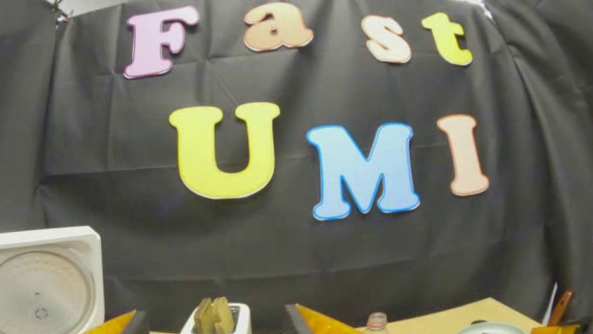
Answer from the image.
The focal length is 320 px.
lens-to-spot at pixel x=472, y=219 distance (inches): 41.3
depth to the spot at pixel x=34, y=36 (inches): 34.6
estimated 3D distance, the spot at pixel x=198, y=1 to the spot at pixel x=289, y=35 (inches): 17.9
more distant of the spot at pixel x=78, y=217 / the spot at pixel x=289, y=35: spot at pixel x=289, y=35
